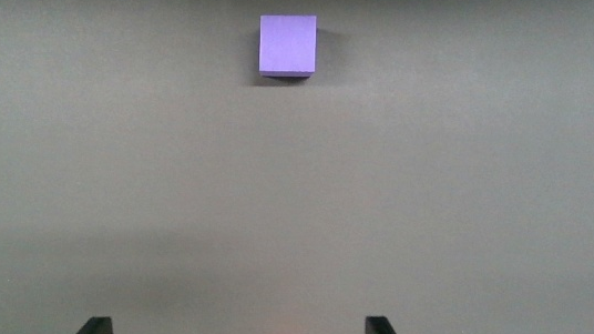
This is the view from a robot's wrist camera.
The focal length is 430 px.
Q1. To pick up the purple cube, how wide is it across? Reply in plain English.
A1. roughly 0.060 m

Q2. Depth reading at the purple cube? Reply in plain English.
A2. Maybe 0.476 m.

